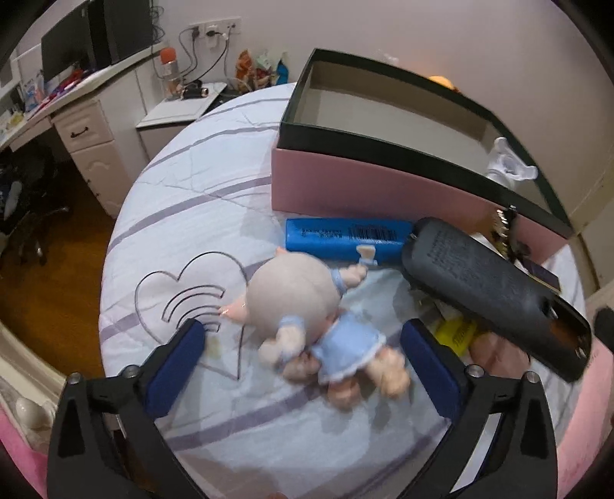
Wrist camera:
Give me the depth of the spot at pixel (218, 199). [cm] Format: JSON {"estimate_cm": 14.1}
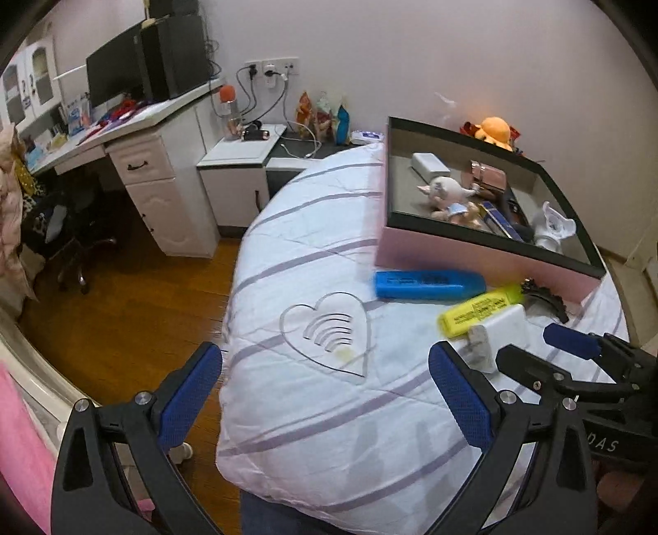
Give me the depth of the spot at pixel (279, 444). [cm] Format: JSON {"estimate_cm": 13.1}
